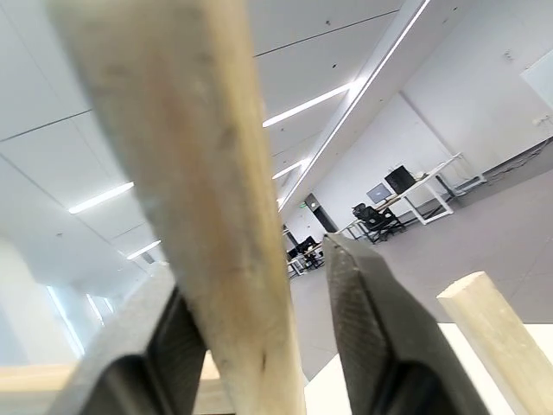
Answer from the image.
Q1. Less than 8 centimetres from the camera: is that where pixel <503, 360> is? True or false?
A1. false

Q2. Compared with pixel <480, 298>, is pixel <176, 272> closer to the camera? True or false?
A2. true

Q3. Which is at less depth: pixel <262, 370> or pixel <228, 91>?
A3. pixel <228, 91>

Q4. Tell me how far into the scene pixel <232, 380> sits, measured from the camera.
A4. ~7.5 centimetres

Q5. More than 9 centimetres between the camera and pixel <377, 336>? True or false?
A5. false

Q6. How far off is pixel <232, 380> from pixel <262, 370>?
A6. ~1.0 centimetres

